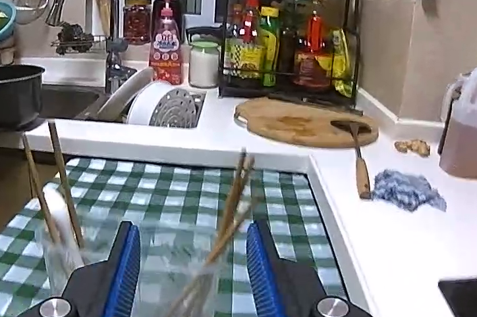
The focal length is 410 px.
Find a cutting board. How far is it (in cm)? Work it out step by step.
Position in the image: (270, 118)
Edges: (235, 113), (377, 137)
Size in pixels = sqrt((377 - 235)^2 + (137 - 113)^2) = 144 px
Real size: about 34.0 cm
Depth = focal length * real size / size in pixels = 410 * 34.0 / 144 = 96.8 cm
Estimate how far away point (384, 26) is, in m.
0.92
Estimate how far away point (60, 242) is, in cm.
30.8
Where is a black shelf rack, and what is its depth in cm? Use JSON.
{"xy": [336, 2], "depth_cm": 116.2}
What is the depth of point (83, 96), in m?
1.18
